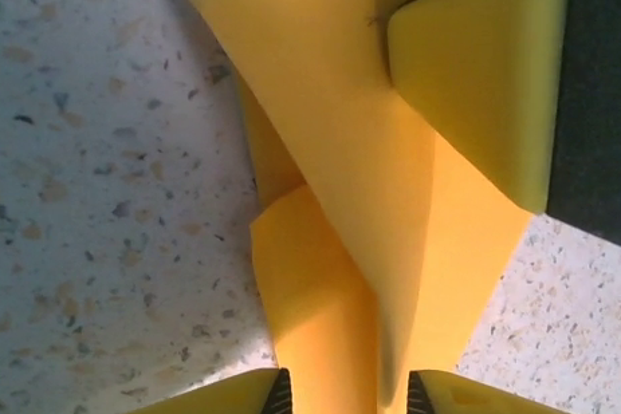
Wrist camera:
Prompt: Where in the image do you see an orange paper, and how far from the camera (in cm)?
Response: 342,83, 9.4 cm

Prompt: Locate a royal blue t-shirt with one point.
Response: I don't see any royal blue t-shirt in this image.

